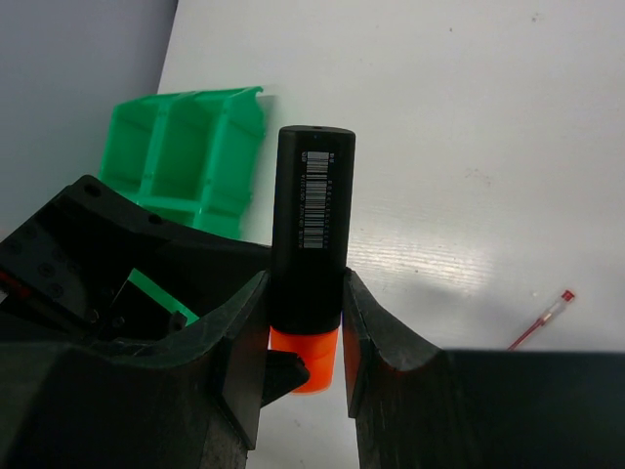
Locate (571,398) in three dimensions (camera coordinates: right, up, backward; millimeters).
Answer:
(21, -14, -31)

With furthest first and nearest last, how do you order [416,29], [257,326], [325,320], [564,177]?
[416,29] → [564,177] → [325,320] → [257,326]

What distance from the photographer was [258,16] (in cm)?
57.3

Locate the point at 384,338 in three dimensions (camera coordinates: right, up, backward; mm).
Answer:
(14, -23, -83)

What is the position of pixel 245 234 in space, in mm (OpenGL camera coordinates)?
(-101, -4, -515)

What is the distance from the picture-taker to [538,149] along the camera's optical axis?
360mm

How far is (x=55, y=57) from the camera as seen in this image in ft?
1.86

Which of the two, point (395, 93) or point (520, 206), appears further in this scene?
point (395, 93)

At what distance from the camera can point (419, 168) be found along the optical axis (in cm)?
41.4

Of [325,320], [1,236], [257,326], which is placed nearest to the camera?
[257,326]

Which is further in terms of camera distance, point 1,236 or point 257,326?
point 1,236

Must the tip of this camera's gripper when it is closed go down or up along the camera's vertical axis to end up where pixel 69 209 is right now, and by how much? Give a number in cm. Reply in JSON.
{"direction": "up", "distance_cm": 2.9}

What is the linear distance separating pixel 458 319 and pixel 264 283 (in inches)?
11.53

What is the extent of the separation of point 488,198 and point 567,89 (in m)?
0.12

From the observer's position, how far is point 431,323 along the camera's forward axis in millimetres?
382

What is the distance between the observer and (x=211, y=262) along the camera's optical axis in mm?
186

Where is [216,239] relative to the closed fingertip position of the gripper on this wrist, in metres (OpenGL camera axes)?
(-0.045, 0.015, -0.039)

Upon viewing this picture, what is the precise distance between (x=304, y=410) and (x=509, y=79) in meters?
0.42

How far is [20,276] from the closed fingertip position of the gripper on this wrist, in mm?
113

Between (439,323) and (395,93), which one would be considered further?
(395,93)

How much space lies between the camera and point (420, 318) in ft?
1.27

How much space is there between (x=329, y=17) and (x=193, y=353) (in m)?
0.53

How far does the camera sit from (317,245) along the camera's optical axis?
127 mm

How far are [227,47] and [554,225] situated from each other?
0.52m

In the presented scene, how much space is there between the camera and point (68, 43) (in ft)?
1.91

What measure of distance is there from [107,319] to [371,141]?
0.35 metres

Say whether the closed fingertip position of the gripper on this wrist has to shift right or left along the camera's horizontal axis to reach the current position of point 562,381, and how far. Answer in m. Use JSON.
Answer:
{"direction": "right", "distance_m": 0.026}
